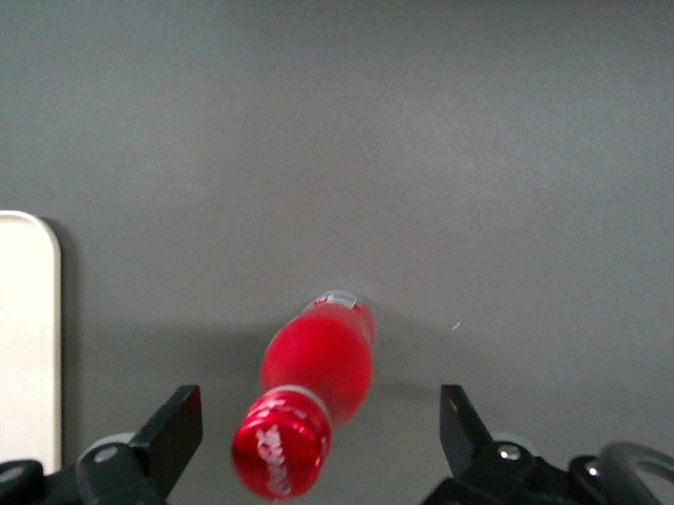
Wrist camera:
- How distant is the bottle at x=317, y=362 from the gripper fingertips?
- About 1.2 centimetres
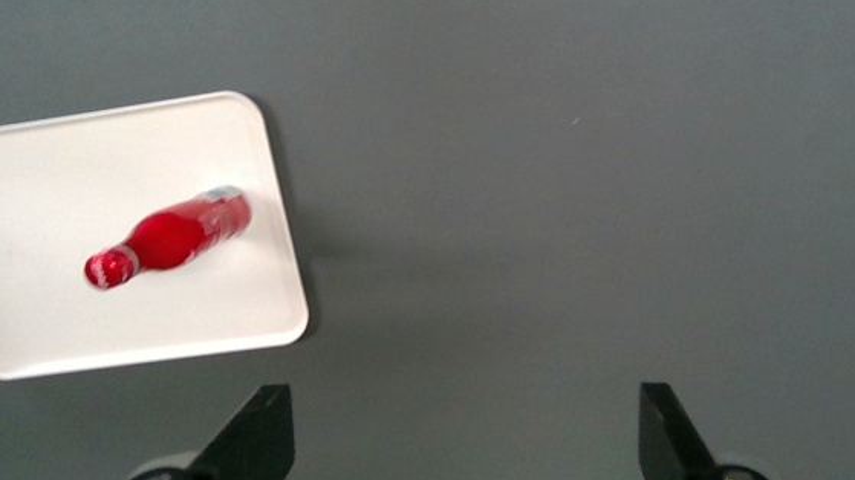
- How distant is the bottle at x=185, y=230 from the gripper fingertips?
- About 42.2 centimetres
